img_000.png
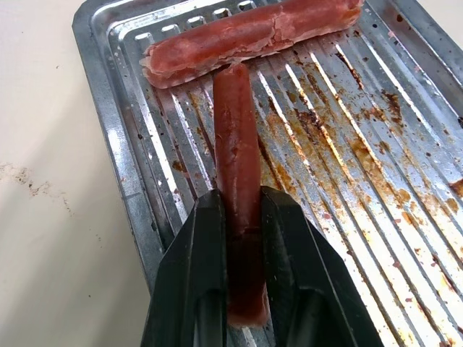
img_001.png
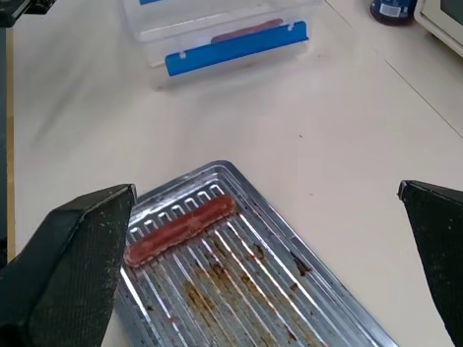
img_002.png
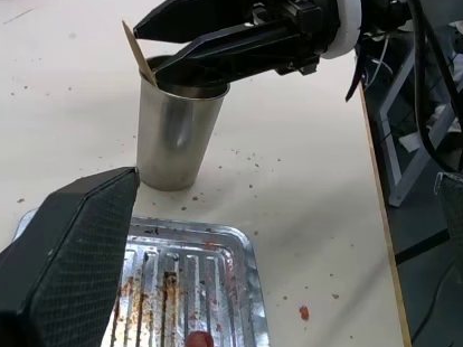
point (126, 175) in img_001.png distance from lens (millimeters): 351
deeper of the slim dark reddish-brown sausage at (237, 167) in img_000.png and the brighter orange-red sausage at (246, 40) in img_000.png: brighter orange-red sausage
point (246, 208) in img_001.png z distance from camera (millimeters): 316
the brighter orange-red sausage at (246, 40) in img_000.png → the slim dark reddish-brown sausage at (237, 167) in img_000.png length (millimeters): 58
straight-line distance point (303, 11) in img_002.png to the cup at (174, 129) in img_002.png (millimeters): 110
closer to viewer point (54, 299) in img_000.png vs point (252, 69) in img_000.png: point (54, 299) in img_000.png
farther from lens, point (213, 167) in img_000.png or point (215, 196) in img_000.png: point (213, 167) in img_000.png
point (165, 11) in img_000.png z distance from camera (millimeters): 138
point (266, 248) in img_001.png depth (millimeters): 296
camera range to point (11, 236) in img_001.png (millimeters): 319
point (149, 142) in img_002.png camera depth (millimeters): 299
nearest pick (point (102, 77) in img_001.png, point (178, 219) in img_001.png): point (178, 219) in img_001.png
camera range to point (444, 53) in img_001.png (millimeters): 423
